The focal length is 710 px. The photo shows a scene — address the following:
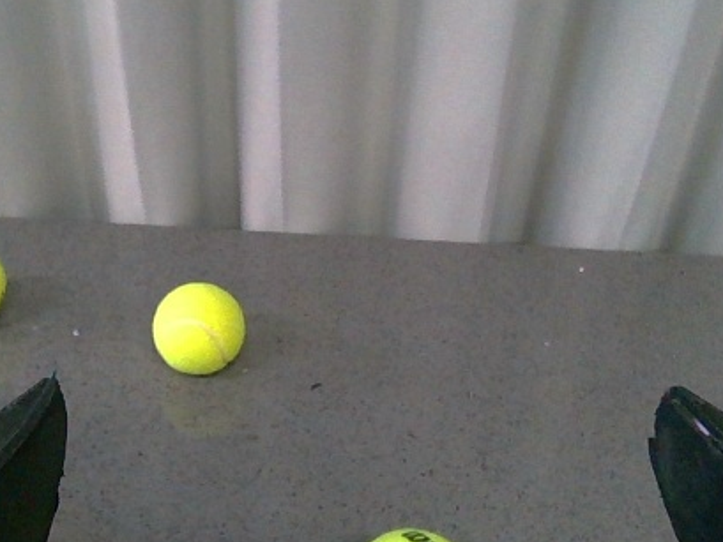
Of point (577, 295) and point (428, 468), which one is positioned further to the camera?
point (577, 295)

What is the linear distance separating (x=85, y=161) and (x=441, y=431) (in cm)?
46.2

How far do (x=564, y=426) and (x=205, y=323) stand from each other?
0.852ft

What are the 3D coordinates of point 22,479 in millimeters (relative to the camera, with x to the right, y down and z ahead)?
(-41, 25, 82)

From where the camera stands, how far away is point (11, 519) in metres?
0.081

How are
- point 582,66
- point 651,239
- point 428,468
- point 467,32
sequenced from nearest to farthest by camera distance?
point 428,468 → point 467,32 → point 582,66 → point 651,239

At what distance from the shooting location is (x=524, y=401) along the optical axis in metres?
0.525

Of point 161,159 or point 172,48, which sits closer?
point 172,48

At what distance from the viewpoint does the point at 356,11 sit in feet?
2.026

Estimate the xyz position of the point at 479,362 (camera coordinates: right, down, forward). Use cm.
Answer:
(9.0, 7.1, 56.1)

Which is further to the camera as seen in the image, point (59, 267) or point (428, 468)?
point (59, 267)

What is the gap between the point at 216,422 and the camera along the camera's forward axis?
48.0cm

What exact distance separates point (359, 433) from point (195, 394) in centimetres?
12.1

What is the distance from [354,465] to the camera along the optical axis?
45.9 cm

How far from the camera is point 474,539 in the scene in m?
0.420

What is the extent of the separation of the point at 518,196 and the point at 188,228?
13.47 inches

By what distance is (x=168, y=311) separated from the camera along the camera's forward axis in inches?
19.48

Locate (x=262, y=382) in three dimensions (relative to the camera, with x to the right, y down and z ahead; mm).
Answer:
(-74, 82, 519)

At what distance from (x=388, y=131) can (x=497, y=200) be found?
0.439ft

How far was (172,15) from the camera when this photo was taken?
1.987ft

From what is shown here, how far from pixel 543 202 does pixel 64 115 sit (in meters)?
0.501

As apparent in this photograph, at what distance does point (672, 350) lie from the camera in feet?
1.954

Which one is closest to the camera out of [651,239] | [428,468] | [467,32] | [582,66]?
[428,468]
